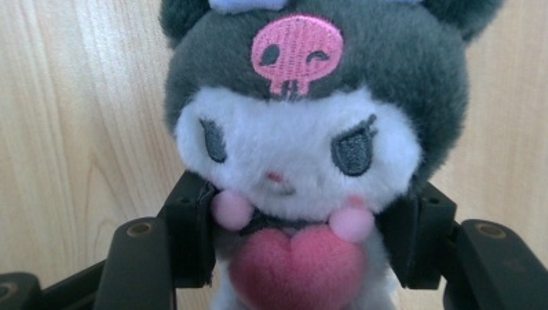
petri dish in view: No
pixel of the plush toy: (293, 142)
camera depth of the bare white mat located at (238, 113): No bare white mat visible
